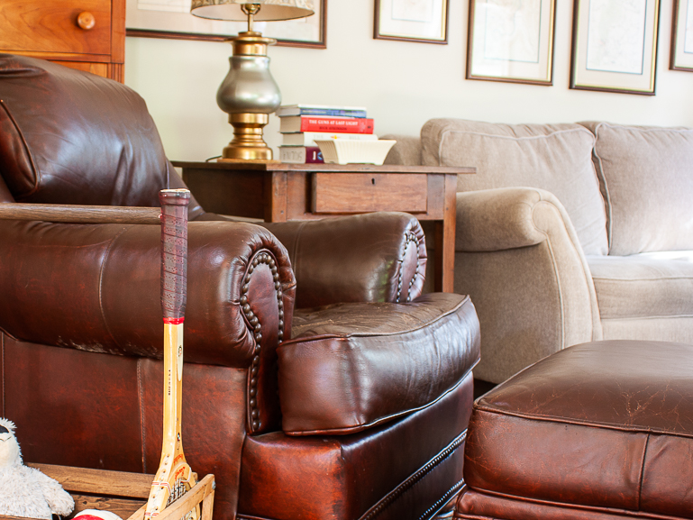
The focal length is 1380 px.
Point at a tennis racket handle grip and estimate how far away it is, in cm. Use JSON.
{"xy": [174, 253], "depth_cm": 205.4}
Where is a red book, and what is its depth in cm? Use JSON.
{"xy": [326, 123], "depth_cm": 376.9}
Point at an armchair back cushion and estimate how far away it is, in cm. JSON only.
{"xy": [59, 130], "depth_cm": 266.5}
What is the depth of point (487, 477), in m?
2.217
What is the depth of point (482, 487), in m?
2.232
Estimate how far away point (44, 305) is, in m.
2.341
